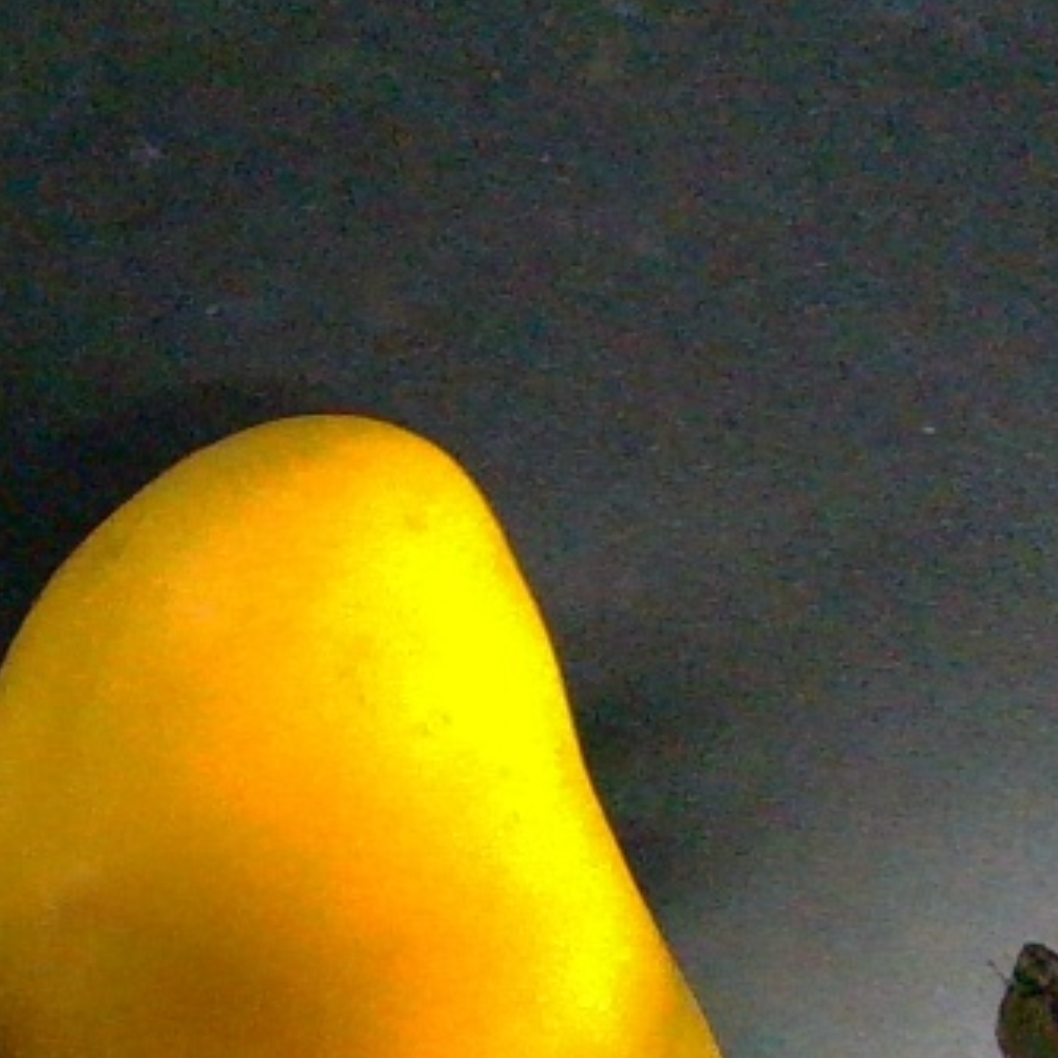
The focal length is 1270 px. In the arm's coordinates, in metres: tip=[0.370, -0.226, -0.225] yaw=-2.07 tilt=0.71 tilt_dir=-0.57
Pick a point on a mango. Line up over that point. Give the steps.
Mango: at (318, 967)
Spot straight below the gripper: (452, 979)
Offset right in the image ~ -0.012 m
Offset up in the image ~ 0.000 m
Image right, in the arm's axes = (cos(yaw), sin(yaw)) = (cos(-2.07), sin(-2.07)) = (-0.479, -0.878)
Image up, in the arm's axes = (-sin(yaw), cos(yaw)) = (0.878, -0.479)
Move = offset right * image right + offset up * image up = -0.012 * (-0.479, -0.878) + 0.000 * (0.878, -0.479) = (0.006, 0.011) m
New position = tip + move = (0.370, -0.226) + (0.006, 0.011) = (0.376, -0.215) m
Length of the move = sqrt(0.006**2 + 0.011**2) = 0.013 m
Lined up before moving (within 0.02 m)? 0.013 < 0.02, so yes
